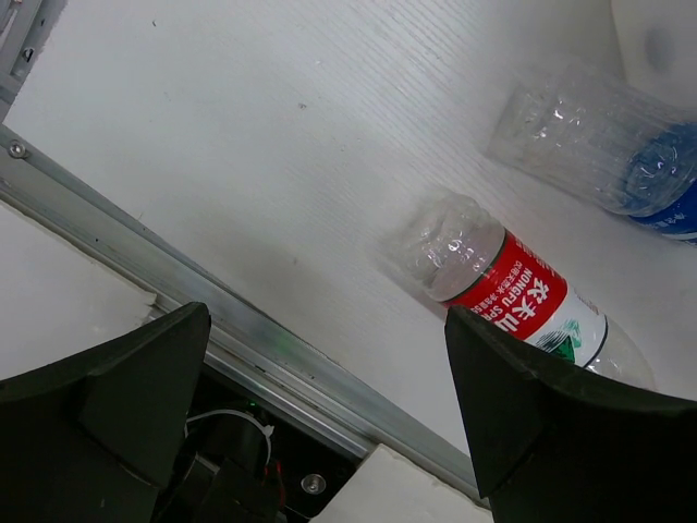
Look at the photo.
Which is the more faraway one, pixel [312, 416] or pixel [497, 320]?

Pixel [312, 416] is deeper.

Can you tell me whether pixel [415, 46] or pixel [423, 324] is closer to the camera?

Pixel [415, 46], it seems.

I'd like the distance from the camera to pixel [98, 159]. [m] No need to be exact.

Roughly 0.29 m.

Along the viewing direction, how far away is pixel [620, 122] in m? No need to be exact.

Estimated at 0.28 m.

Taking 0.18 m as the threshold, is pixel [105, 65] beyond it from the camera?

Yes

